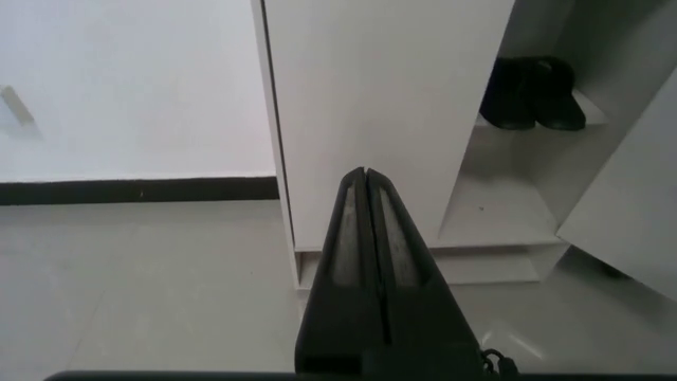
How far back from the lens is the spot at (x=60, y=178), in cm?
Estimated at 89 cm.
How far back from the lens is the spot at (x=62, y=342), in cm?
Estimated at 69 cm.
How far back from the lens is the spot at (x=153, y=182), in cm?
Estimated at 91 cm.
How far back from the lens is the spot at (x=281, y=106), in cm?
Estimated at 44 cm.
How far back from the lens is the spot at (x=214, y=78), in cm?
Estimated at 73 cm.
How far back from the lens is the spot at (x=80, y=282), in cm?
Estimated at 79 cm.
